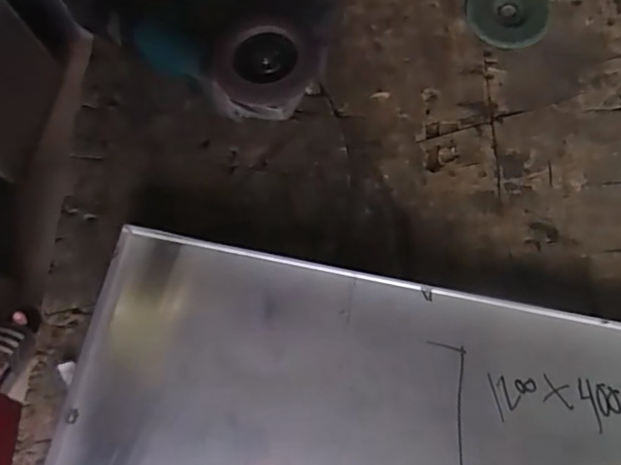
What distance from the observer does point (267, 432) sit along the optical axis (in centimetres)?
47.1

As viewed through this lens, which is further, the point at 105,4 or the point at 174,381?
the point at 105,4

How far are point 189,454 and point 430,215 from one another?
12.20 inches

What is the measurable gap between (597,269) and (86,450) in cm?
48.7

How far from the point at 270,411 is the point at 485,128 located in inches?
13.74

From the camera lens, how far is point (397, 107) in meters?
0.57

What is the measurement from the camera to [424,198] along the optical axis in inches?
21.07

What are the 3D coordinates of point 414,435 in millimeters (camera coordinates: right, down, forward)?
(89, 173, 458)

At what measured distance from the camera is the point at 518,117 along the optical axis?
558 mm

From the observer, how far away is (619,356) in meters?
0.47

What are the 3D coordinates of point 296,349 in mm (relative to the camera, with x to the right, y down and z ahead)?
(-12, 106, 489)

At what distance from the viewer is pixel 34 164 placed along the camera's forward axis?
4.785 ft

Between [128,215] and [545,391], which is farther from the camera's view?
[128,215]

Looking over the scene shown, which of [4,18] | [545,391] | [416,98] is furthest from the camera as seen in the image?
[4,18]

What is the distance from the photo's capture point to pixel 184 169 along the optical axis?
56.5 cm

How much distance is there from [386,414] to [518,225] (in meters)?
0.22

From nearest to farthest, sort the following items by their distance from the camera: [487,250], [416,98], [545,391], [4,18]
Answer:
[545,391] → [487,250] → [416,98] → [4,18]

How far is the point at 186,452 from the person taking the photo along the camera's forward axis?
0.47m

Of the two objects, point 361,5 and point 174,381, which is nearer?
point 174,381

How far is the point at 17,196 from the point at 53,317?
111.7 centimetres

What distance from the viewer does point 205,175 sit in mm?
560

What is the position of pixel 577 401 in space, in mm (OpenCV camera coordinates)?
(232, 147, 462)

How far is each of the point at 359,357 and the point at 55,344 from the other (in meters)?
0.28
